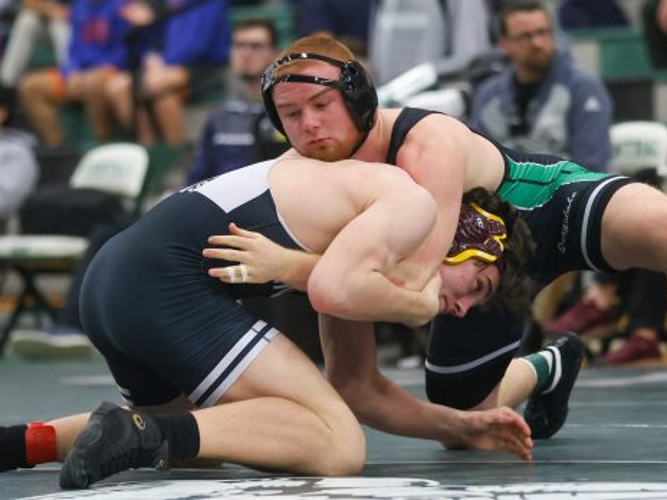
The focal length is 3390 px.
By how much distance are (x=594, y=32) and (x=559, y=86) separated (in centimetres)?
372

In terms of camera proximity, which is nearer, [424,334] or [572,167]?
[572,167]

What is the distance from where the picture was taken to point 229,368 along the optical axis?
7297mm

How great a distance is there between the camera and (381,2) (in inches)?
643

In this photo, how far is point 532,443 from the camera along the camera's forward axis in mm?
8318

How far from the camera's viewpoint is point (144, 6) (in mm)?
19798

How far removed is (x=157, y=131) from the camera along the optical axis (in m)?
19.5

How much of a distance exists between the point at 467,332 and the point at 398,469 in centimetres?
98

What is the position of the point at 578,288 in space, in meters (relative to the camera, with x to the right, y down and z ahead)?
(1.11, 0.17, 15.38)

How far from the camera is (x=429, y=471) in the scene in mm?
7600

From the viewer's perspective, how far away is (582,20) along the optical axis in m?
17.9

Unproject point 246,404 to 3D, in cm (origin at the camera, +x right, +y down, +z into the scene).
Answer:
(-18, 33, 720)

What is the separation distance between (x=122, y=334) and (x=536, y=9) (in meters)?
6.98

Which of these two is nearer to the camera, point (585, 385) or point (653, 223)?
point (653, 223)

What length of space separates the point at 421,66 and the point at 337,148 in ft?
23.2

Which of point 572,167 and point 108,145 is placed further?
point 108,145

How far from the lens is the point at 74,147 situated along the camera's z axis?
20.2 m

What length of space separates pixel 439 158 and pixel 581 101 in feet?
20.9

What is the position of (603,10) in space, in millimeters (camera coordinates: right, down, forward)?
(1428, -1268, 17941)

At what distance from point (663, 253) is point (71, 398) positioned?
438 centimetres

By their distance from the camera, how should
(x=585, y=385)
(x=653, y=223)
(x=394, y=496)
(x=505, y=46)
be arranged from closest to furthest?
(x=394, y=496) < (x=653, y=223) < (x=585, y=385) < (x=505, y=46)

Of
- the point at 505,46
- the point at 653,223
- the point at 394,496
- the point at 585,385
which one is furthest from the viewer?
the point at 505,46

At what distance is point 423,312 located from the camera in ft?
23.7
